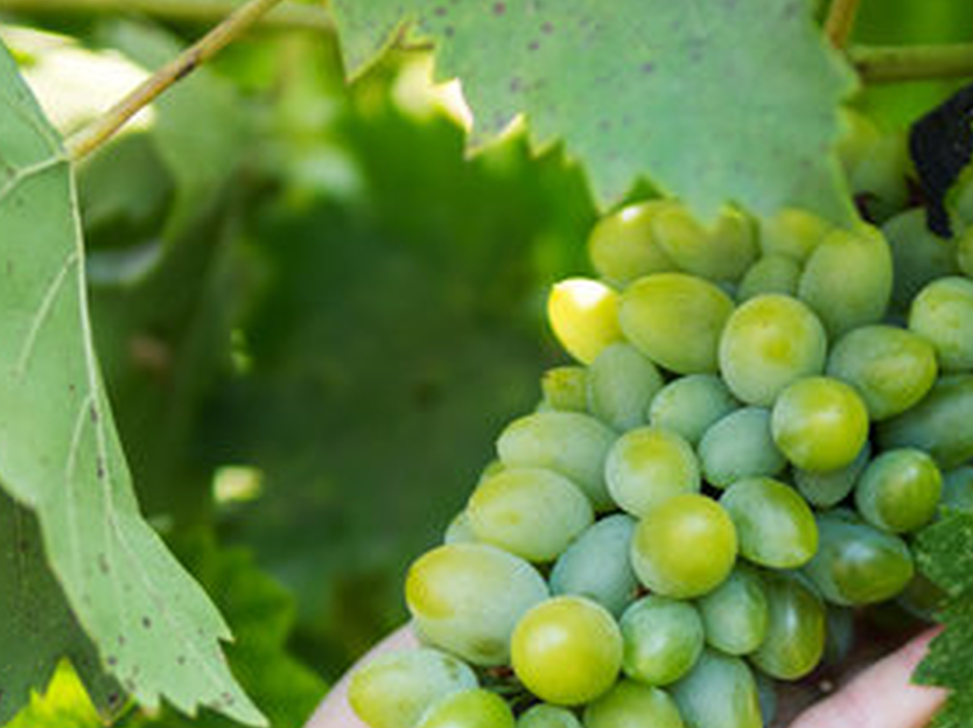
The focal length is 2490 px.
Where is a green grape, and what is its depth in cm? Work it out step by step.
Pixel: (470, 600)
Endpoints: (407, 596), (544, 600)
Size in pixels = √((544 − 407)² + (600 − 596)²) = 137 px
True size ≈ 2.5 cm
Depth = focal length × true size / size in pixels = 2490 × 2.5 / 137 = 45.4 cm
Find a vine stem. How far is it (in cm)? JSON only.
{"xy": [176, 71], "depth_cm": 47.2}
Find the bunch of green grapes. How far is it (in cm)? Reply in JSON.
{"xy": [729, 481], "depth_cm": 46.4}
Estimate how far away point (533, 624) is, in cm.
44.0
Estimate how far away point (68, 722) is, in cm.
56.1
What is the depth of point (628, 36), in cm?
42.2
